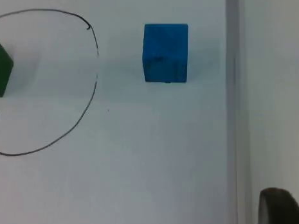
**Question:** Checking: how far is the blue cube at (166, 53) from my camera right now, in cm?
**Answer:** Depth: 41.7 centimeters.

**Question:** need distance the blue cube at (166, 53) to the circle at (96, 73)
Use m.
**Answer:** Best guess: 0.101 meters.

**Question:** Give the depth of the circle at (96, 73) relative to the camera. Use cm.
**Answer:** About 47.4 centimeters.

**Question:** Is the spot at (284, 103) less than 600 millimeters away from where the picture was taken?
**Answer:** Yes.

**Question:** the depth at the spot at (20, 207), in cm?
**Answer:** Approximately 40.7 centimeters.

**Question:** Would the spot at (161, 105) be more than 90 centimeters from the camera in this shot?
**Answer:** No.

